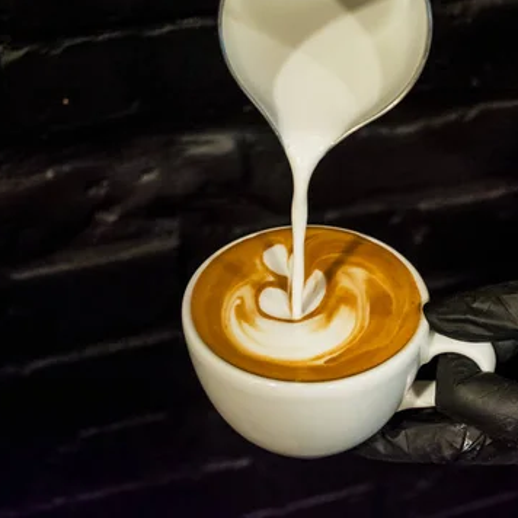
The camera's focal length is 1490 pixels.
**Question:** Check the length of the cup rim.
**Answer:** 95 mm

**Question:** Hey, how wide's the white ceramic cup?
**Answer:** 111 mm

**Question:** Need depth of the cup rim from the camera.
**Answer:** 561 mm

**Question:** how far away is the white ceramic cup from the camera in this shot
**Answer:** 565 mm

